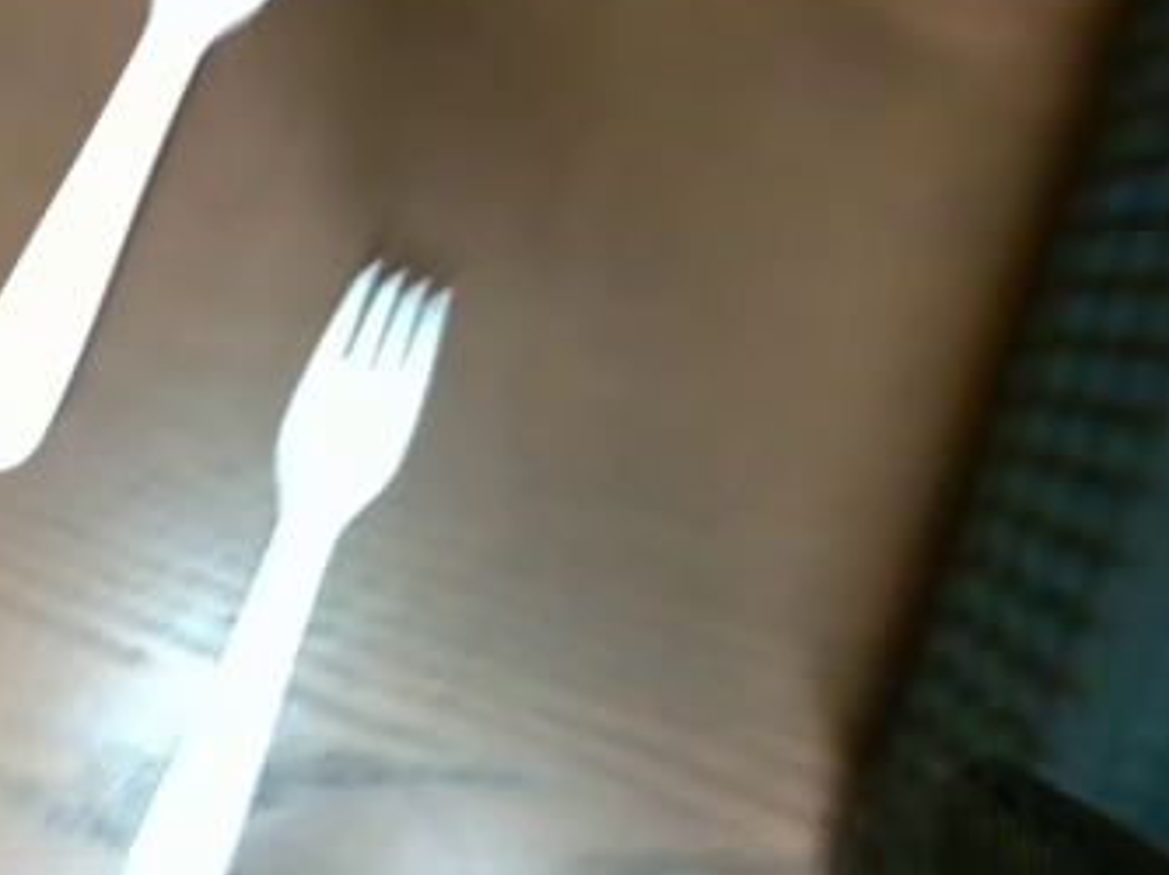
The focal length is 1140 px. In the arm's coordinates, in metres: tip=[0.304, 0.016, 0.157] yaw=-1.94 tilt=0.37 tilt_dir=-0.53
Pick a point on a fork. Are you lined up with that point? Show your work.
Fork: at (355, 407)
Spot straight below the gripper: (396, 495)
Gap right in the image: about -0.010 m
Gap up in the image: about 0.021 m
Image right, in the arm's axes = (cos(yaw), sin(yaw)) = (cos(-1.94), sin(-1.94)) = (-0.361, -0.933)
Image up, in the arm's axes = (-sin(yaw), cos(yaw)) = (0.933, -0.361)
Move = gap right * image right + gap up * image up = -0.010 * (-0.361, -0.933) + 0.021 * (0.933, -0.361) = (0.023, 0.002) m
Target = tip + move = (0.304, 0.016) + (0.023, 0.002) = (0.327, 0.018) m
Length of the move = sqrt(0.023^2 + 0.002^2) = 0.023 m
Lined up (within 0.02 m)? 0.023 >= 0.02, so no
